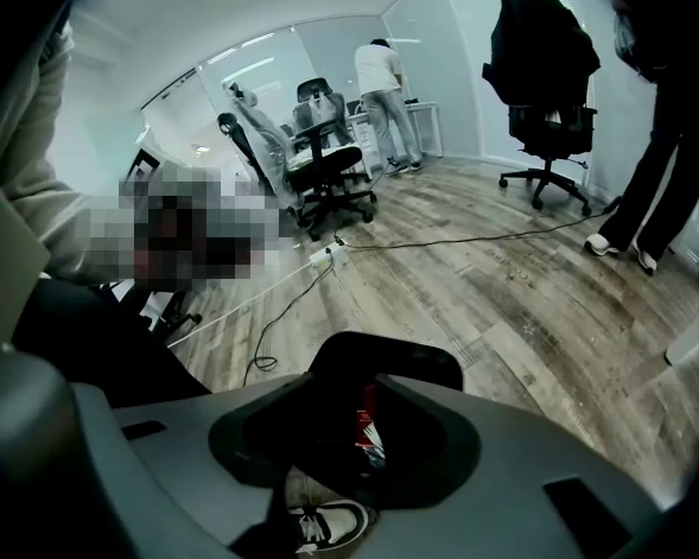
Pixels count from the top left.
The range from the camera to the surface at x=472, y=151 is 66 inches.
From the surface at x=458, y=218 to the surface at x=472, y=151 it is 67 inches.
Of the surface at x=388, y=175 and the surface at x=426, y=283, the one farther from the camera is the surface at x=388, y=175.
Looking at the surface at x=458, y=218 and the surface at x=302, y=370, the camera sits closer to the surface at x=302, y=370.
